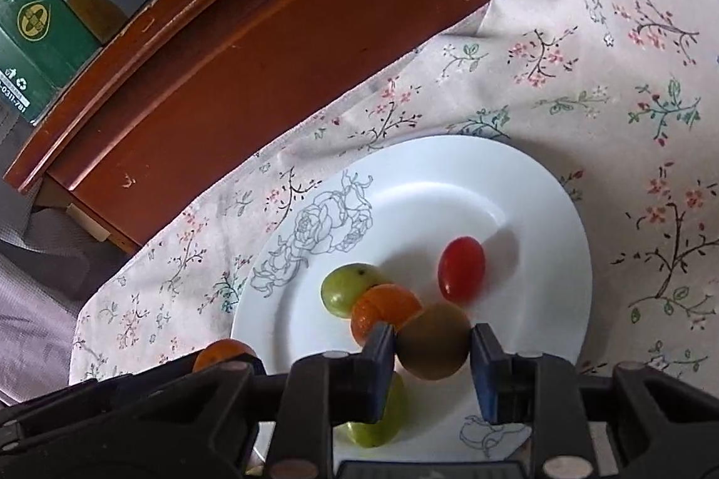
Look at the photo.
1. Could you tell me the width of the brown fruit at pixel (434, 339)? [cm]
Somewhere near 2.5 cm.
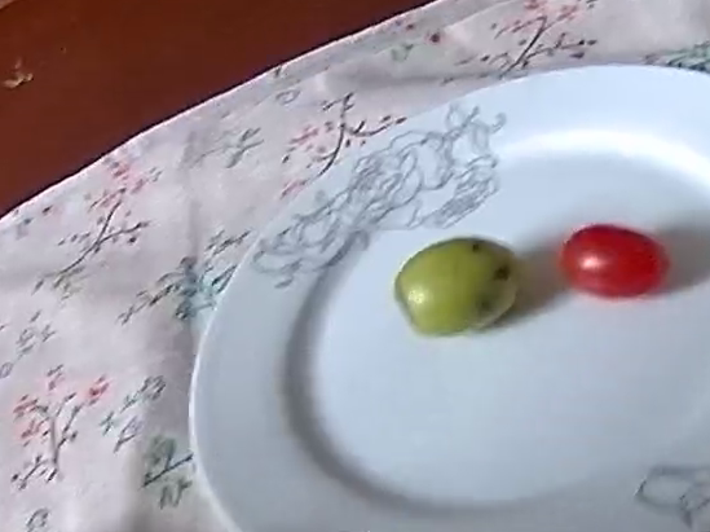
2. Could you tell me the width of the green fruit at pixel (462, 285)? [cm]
Somewhere near 3.6 cm.
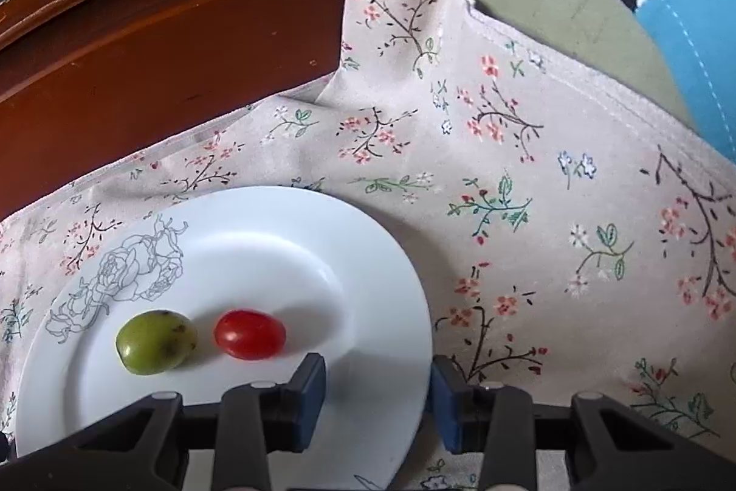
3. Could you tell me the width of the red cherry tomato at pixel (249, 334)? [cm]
Somewhere near 2.1 cm.
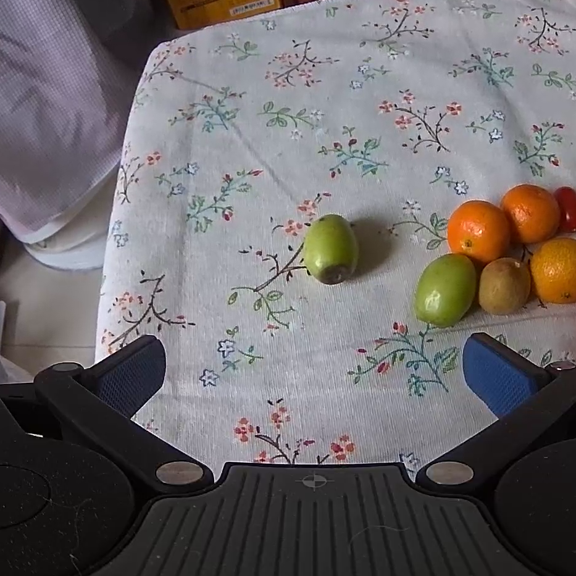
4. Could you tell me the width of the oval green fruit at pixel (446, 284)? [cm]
Somewhere near 2.8 cm.
